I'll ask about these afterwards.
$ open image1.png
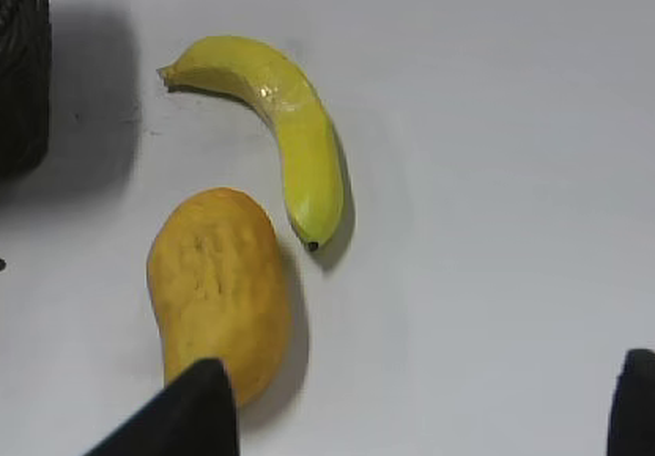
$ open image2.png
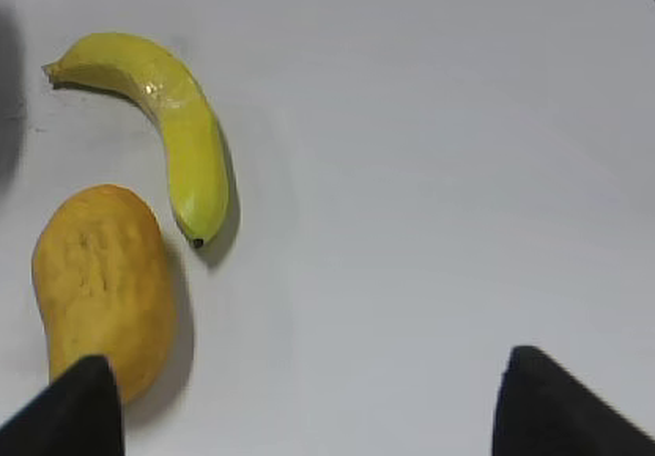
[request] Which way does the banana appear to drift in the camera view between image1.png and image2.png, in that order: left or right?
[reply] left
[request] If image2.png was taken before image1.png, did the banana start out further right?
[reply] no
